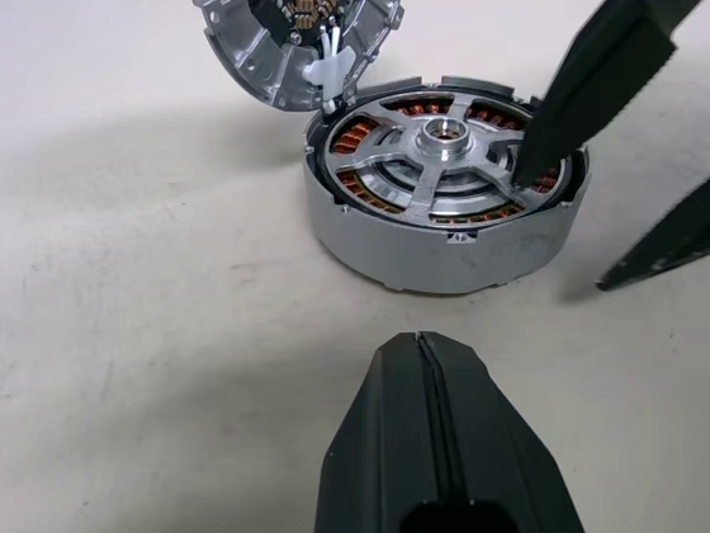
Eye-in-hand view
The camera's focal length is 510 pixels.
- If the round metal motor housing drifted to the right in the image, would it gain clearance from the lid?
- yes
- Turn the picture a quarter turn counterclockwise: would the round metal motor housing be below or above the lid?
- above
